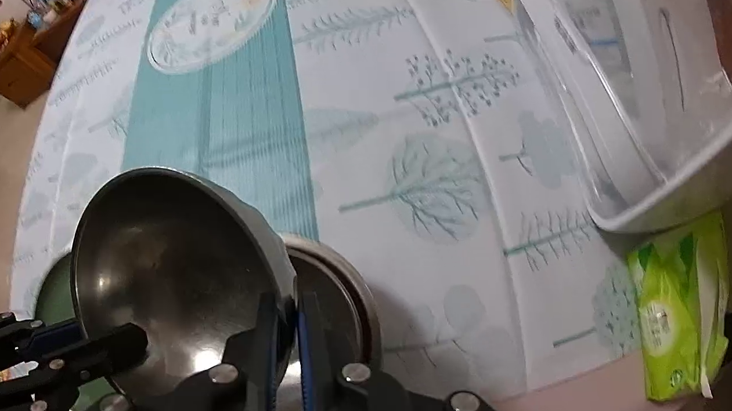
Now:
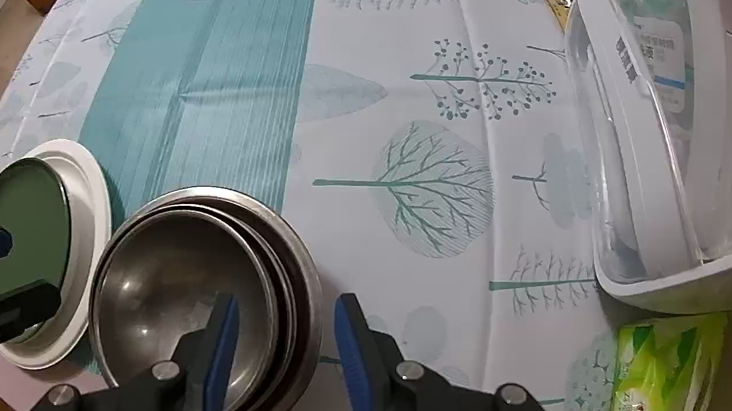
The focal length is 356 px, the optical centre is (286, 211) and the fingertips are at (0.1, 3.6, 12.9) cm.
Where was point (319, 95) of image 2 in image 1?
[323, 136]
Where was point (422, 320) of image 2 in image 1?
[458, 297]
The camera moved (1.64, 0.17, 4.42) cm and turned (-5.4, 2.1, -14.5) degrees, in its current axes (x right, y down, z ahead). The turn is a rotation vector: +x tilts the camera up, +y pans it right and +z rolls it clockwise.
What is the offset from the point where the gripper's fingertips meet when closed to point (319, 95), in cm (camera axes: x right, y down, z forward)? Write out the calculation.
Same point in image 1: (323, 136)
Lens distortion: too large to triangulate
Depth by eye: about 26.7 cm
Right of the camera: about 2.6 cm
Down from the camera: about -9.1 cm
Offset = (right, down, depth) - fingertips = (2.6, -9.1, 26.7) - (0.1, 3.6, 12.9) = (2.5, -12.7, 13.8) cm
If I closed now, would that point be between the fingertips? no
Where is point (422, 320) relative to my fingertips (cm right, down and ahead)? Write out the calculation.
Same point in image 1: (458, 297)
Lens distortion: too large to triangulate
Depth by eye: about 20.4 cm
Right of the camera: about 8.6 cm
Down from the camera: about 6.8 cm
Offset = (right, down, depth) - fingertips = (8.6, 6.8, 20.4) - (0.1, 3.6, 12.9) = (8.5, 3.2, 7.5) cm
If I closed now, would that point be between the fingertips? no
